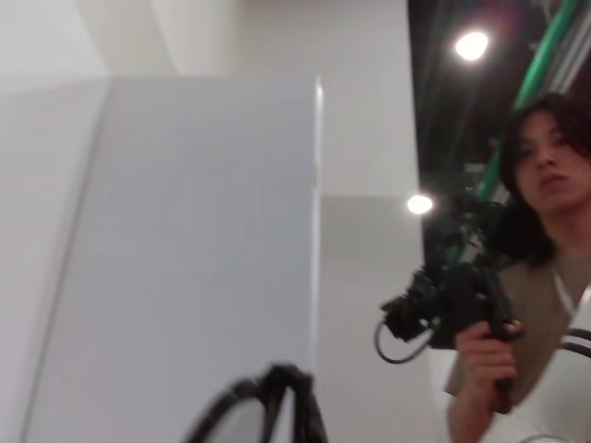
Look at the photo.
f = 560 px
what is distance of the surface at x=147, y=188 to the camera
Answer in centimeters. It's 92.9 cm away.
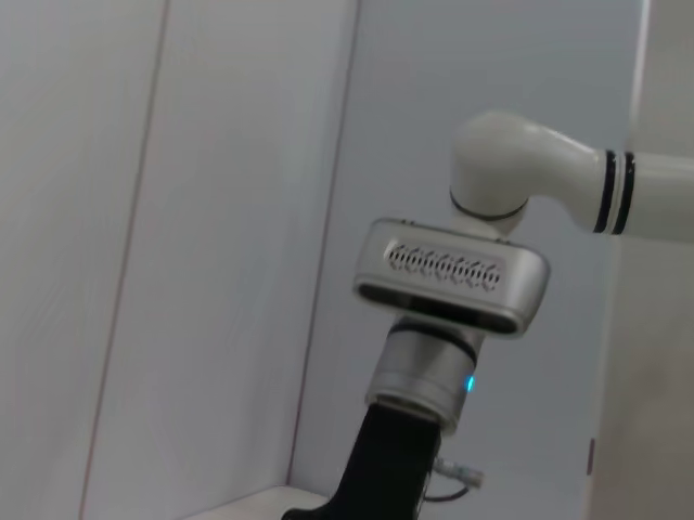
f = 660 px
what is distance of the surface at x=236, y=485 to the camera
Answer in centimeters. It's 82.4 cm away.
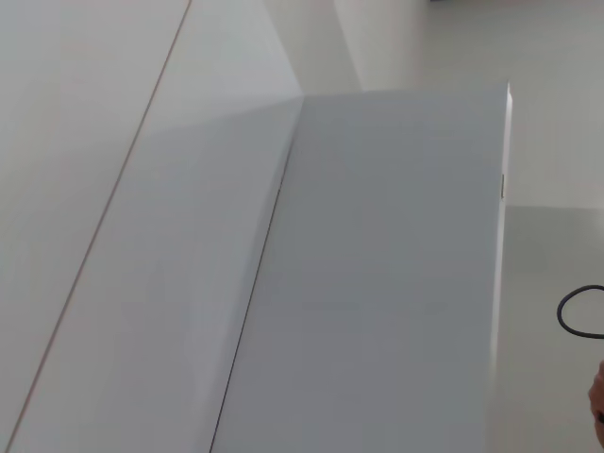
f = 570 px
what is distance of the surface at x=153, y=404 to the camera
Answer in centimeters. It's 76.5 cm away.
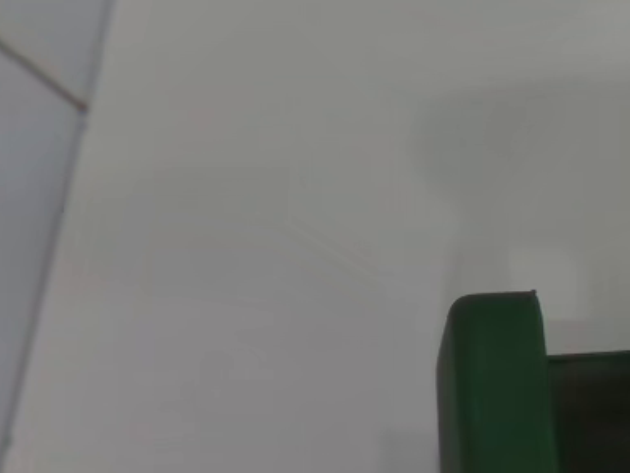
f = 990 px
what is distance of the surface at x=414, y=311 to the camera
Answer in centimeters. It's 31.5 cm away.
